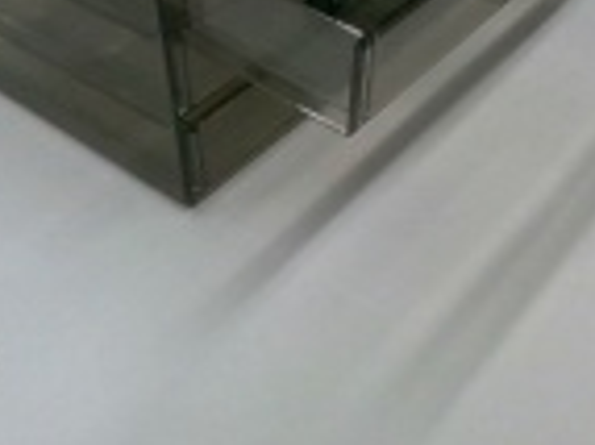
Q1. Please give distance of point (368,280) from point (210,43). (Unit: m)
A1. 0.091 m

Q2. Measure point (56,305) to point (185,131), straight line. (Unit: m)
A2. 0.069 m

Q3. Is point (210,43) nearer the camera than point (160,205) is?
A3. Yes

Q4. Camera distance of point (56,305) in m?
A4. 0.288 m

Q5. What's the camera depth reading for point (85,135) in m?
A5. 0.335 m

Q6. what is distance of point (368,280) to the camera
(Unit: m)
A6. 0.292 m

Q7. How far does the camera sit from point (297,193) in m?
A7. 0.322 m

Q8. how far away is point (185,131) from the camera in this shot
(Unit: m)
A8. 0.293 m

